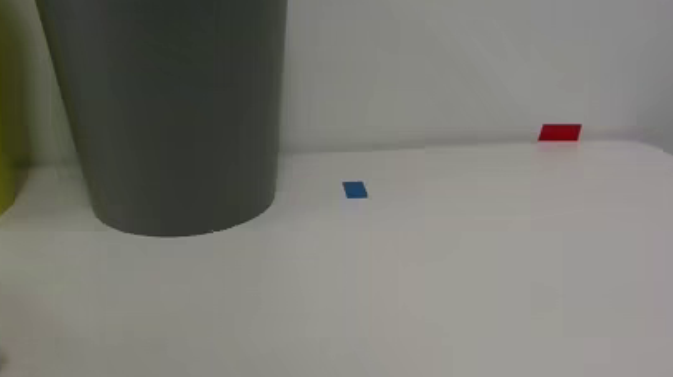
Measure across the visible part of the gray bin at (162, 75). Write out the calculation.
Physical size ≈ 16.5 cm
Edges: (57, 76), (283, 69)
Size in the image = sqrt((283 - 57)^2 + (76 - 69)^2) = 226 px
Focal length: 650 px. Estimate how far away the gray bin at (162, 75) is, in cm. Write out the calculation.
Depth = focal length * physical size / size in the image = 650 * 16.5 / 226 = 47.5 cm
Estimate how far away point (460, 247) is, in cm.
47.7
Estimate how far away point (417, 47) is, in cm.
63.0
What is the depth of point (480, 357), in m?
0.359
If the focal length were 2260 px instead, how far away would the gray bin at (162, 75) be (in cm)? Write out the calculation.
Depth = focal length * physical size / size in the image = 2260 * 16.5 / 226 = 165.0 cm
